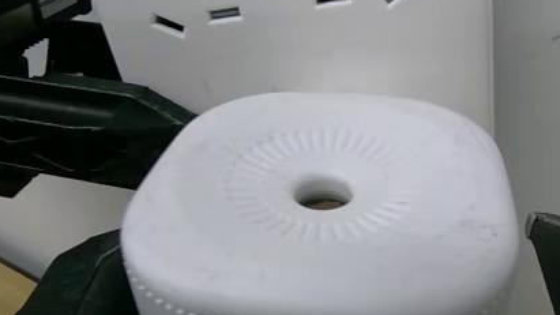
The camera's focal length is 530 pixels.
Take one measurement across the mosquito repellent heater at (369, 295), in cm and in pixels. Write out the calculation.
Actual size: about 5.3 cm
Edges: (127, 274), (504, 308)
Size in pixels = sqrt((504 - 127)^2 + (308 - 274)^2) = 379 px
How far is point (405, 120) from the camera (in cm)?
9.5
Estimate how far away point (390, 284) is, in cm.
6.6
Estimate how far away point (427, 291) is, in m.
0.066
